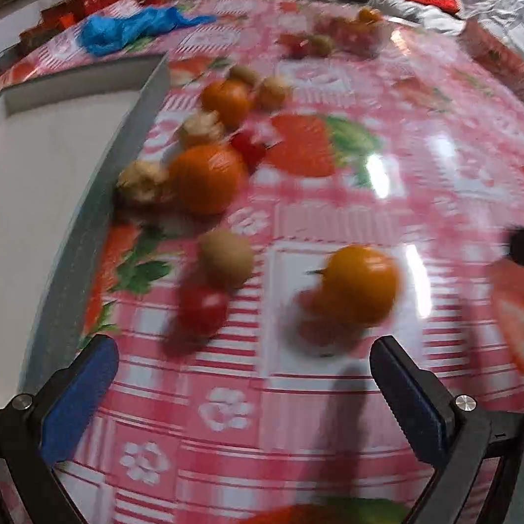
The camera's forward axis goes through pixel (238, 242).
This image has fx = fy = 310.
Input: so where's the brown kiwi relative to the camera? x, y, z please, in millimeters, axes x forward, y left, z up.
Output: (123, 6, -3)
